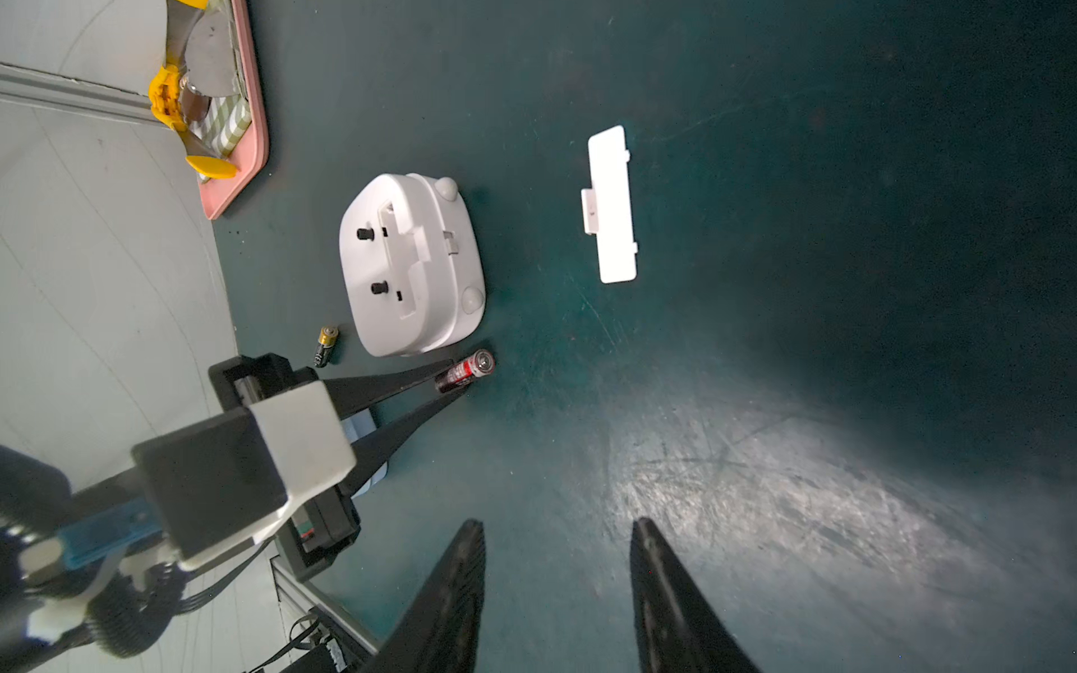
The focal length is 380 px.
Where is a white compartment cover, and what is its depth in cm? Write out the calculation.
Location: (610, 203)
Opposite edges: (582, 207), (631, 203)
Size in pixels = √((631 - 582)² + (207 - 203)²) = 49 px
Physical size ≈ 2.1 cm
Distance = focal length · physical size / size in pixels = 380 · 2.1 / 49 = 16.3 cm
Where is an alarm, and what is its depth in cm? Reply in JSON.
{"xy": [408, 262], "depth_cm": 19.2}
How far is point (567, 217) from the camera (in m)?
0.176
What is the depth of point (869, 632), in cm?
12.2
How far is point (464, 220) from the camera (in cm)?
20.6
